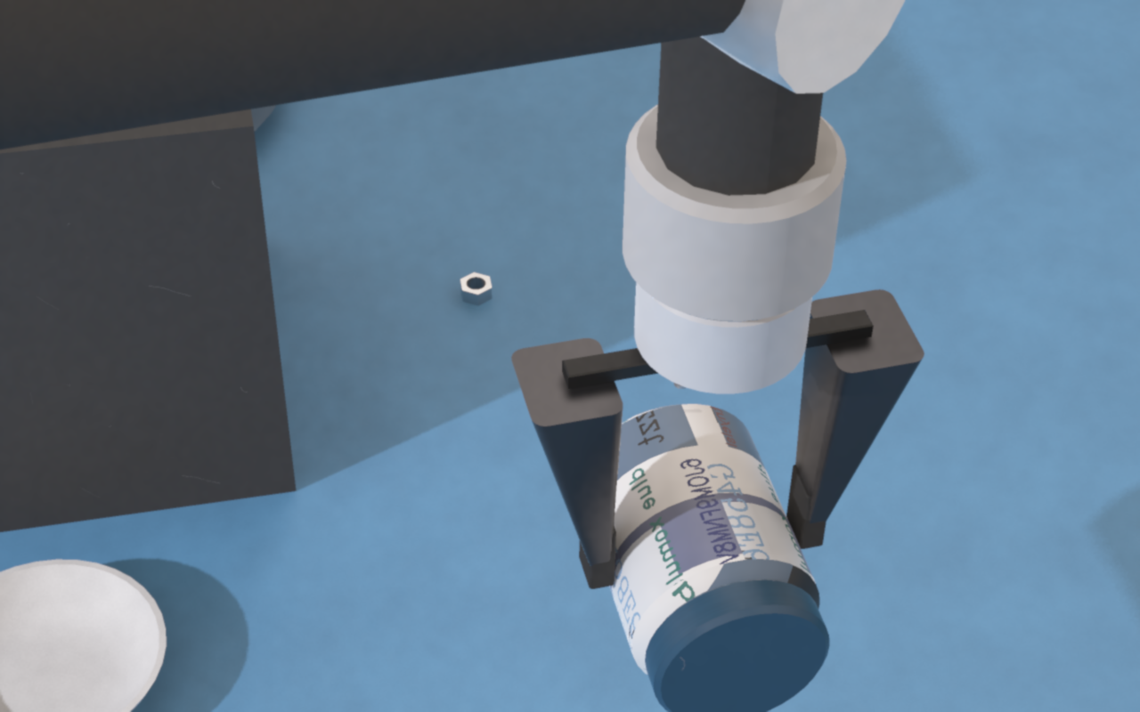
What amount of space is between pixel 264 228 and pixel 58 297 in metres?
0.094

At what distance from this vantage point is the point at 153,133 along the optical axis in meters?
0.792

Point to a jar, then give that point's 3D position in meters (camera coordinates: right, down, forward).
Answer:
(710,567), at (0.047, 0.071, 0.653)

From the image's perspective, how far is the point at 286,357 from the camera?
1016mm

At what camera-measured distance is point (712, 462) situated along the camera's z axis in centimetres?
68.7

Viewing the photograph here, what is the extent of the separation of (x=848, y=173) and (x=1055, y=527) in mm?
289

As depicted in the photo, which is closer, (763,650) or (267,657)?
(763,650)

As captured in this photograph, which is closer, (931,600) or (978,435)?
(931,600)

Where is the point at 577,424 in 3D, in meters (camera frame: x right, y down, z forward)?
(0.002, 0.022, 0.607)

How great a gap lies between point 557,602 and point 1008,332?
308 mm

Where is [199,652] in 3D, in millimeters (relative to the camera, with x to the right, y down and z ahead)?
(-167, 134, 872)

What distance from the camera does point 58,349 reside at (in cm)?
85.5

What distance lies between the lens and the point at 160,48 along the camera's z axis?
13.94 inches

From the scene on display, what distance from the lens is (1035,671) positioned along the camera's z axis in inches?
34.34

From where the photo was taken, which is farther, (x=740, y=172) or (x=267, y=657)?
(x=267, y=657)

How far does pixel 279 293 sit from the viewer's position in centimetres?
105.4

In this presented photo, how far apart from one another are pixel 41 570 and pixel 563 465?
356 mm

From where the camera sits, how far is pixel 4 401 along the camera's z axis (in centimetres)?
86.9
